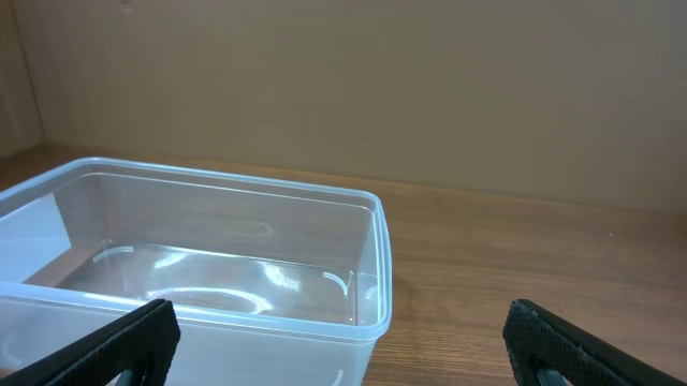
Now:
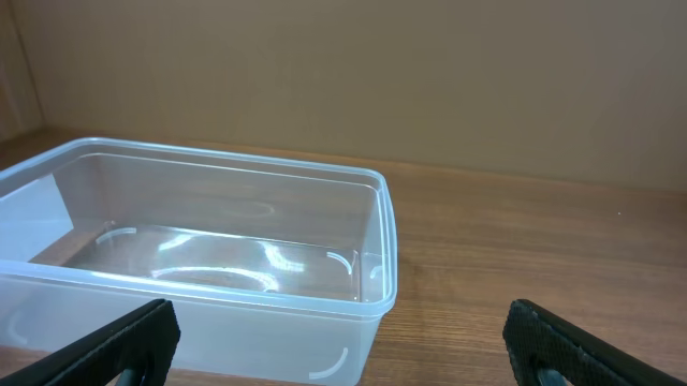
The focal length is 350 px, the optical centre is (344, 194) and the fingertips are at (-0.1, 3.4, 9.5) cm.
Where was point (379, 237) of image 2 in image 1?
[374, 257]
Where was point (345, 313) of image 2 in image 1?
[340, 337]
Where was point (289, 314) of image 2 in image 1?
[283, 337]
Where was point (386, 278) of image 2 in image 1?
[381, 299]
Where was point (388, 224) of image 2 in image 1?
[383, 245]
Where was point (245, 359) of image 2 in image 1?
[239, 382]
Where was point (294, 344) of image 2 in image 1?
[289, 367]
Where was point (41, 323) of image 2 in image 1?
[34, 344]
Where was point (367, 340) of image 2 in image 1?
[362, 362]
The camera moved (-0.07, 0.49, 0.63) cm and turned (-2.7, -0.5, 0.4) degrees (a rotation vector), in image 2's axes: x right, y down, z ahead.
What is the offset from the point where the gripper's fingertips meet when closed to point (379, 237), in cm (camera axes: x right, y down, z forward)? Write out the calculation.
In image 1: (374, 257)
Lens distortion: small
Without the rotation = (374, 257) rotated by (2.7, 0.5, -0.4) degrees = (377, 240)
Disparity in y = 240 - 237 = 3 px, too small to triangulate
Depth by eye ~ 27.8 cm
Right of the camera = (x - centre x) * depth / focal length = (379 - 344) * 27.8 / 350 = 2.8 cm
Down from the camera = (y - centre y) * depth / focal length = (237 - 194) * 27.8 / 350 = 3.4 cm
Offset = (right, down, depth) - fingertips = (2.8, 3.4, 27.8) - (-0.1, 3.4, 9.5) = (2.9, 0.0, 18.3) cm
Between the fingers? no
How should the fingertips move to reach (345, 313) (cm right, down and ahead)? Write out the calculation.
In image 1: (340, 337)
Lens distortion: small
Without the rotation = (340, 337) rotated by (2.7, 0.5, -0.4) degrees = (344, 318)
Disparity in y = 318 - 313 = 5 px, too small to triangulate
Depth by eye ~ 19.7 cm
Right of the camera = (x - centre x) * depth / focal length = (345 - 344) * 19.7 / 350 = 0.1 cm
Down from the camera = (y - centre y) * depth / focal length = (313 - 194) * 19.7 / 350 = 6.7 cm
Offset = (right, down, depth) - fingertips = (0.1, 6.7, 19.7) - (-0.1, 3.4, 9.5) = (0.2, 3.3, 10.2) cm
Between the fingers? no
